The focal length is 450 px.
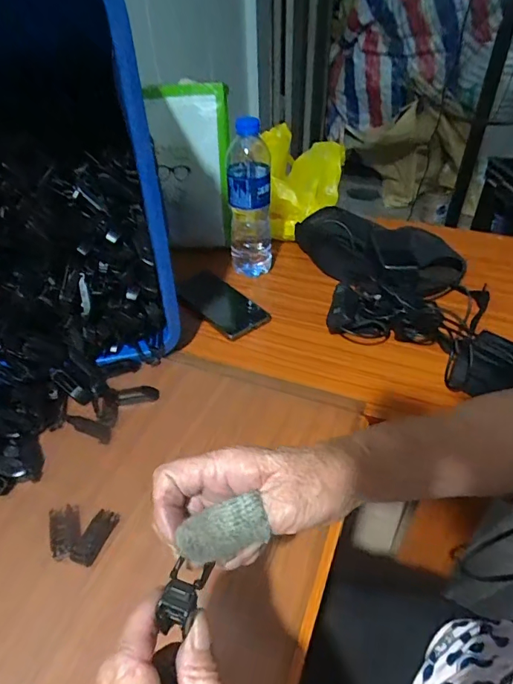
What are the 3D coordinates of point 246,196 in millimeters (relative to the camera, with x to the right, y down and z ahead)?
(-14, -209, 647)

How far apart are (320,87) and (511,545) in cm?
169.5

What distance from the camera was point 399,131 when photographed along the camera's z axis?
2442 millimetres

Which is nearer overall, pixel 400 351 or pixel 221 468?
pixel 221 468

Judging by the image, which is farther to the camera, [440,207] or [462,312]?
[440,207]

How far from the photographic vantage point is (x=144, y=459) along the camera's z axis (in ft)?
1.57

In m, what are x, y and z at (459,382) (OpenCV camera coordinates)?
(0.241, 0.048, 0.534)

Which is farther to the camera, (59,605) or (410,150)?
(410,150)

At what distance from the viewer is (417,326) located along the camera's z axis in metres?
0.60

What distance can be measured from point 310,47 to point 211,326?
1265 mm

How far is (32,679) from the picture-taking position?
1.105 ft

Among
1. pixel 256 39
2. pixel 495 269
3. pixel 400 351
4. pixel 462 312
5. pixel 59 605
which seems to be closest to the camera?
pixel 59 605

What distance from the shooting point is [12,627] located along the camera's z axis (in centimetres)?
36.5

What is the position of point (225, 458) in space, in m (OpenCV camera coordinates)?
(-0.017, 0.064, 0.247)

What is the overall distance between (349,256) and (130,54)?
0.47 m

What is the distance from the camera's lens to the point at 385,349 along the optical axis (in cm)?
60.5

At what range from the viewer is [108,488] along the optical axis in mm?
454

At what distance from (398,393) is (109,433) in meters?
0.34

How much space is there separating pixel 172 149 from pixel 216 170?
0.09 meters

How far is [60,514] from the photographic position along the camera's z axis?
422mm

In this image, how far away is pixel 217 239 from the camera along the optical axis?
77.8 cm

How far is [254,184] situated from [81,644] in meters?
0.56

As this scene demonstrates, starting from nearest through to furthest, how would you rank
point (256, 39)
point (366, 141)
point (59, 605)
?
point (59, 605)
point (256, 39)
point (366, 141)
